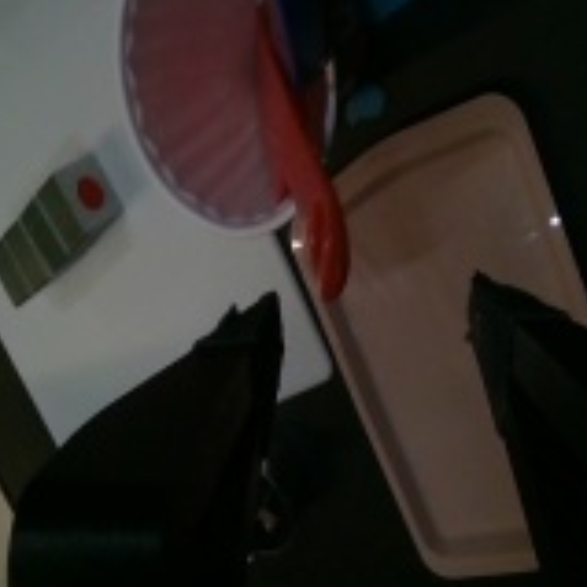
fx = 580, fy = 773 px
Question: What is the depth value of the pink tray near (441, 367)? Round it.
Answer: About 35 centimetres from the camera.

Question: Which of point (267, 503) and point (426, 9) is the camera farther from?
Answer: Point (267, 503), it's more distant.

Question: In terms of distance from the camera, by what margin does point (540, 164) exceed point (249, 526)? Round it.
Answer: About 16 centimetres further away.

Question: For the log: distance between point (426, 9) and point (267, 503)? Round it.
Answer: Approximately 28 centimetres.

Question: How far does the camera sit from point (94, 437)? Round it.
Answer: Roughly 9 centimetres from the viewpoint.

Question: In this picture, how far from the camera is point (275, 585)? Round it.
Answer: About 50 centimetres.

